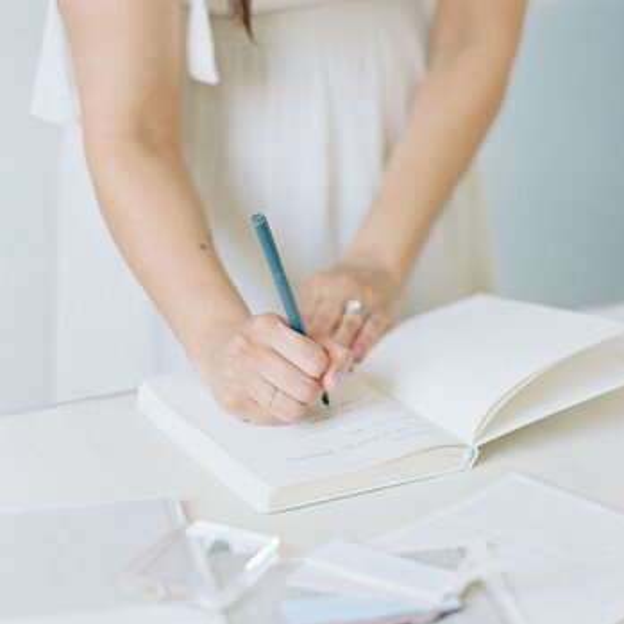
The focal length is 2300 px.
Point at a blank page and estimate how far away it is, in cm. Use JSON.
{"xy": [478, 356], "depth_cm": 135.6}
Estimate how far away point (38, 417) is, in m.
1.362
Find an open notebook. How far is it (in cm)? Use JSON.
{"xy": [403, 403], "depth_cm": 134.7}
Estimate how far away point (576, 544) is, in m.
1.177
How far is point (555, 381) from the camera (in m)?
1.360
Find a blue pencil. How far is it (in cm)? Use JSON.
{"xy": [279, 278], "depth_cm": 133.2}
